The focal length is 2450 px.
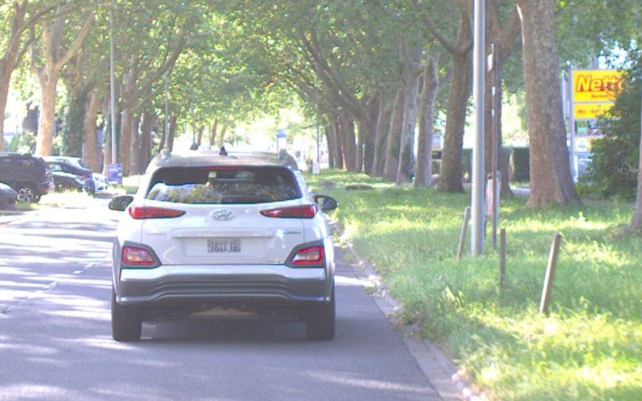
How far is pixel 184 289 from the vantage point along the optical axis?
1877 centimetres

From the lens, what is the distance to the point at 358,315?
22727mm

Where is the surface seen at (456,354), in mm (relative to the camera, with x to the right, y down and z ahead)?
(1008, 1135, 18245)

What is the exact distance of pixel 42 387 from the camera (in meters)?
15.6

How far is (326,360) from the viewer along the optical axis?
18.3 m

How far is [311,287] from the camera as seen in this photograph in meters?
18.7

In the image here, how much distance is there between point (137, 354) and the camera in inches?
711

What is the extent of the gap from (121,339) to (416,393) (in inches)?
186

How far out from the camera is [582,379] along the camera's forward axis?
14.1 m

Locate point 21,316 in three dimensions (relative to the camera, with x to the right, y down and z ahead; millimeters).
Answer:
(-2757, 1058, 22404)

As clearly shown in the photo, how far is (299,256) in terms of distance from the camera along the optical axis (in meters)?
18.8

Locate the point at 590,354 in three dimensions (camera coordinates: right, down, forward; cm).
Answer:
(170, 97, 1554)

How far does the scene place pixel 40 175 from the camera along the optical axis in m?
76.7
